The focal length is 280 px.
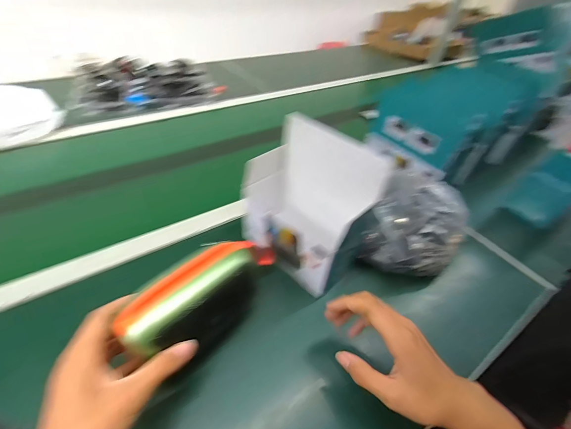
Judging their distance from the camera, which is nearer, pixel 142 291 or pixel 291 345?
pixel 142 291

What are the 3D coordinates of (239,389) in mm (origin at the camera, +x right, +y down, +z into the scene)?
(-68, 257, 417)

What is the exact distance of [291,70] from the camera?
6.588 ft

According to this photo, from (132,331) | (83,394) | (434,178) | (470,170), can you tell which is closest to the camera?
(83,394)

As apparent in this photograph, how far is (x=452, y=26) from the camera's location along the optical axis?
4.587 ft

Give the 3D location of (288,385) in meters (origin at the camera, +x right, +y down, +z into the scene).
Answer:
(0.005, 0.252, 0.419)

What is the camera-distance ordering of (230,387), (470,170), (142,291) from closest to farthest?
(142,291) < (230,387) < (470,170)

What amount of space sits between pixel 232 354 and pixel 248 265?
0.179 metres

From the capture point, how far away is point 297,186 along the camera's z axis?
1.529 ft

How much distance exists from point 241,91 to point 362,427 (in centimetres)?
130.1

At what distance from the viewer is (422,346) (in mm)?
273

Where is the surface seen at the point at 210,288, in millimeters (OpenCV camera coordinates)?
(-83, 81, 311)

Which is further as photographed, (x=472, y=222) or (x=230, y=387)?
(x=472, y=222)

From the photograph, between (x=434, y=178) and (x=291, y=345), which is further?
(x=434, y=178)

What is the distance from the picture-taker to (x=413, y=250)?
41.6cm

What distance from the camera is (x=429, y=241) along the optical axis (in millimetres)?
418

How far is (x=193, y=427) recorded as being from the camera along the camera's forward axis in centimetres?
38.6

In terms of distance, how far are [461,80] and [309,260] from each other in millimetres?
794

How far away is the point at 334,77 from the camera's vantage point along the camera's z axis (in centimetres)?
182.5

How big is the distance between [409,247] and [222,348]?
1.042 feet

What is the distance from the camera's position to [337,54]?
172.1 centimetres

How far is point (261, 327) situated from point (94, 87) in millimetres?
893

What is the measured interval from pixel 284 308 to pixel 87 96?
0.860 metres
